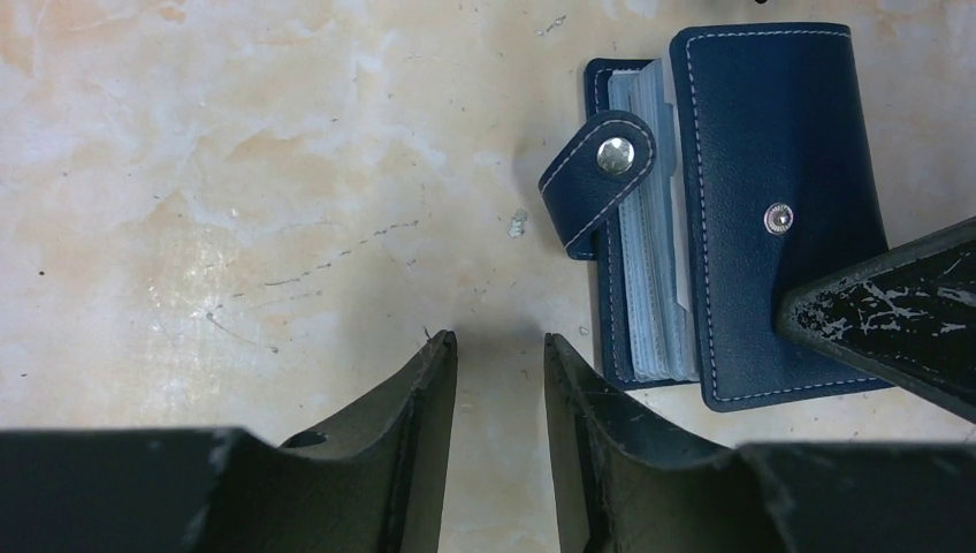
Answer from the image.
I need to move sideways to line up with the card holder at 763,77, and the move is 7.0 cm to the right.
Moving straight along its axis, the tool tip reaches the level of the card holder at 763,77 after 4.2 cm.
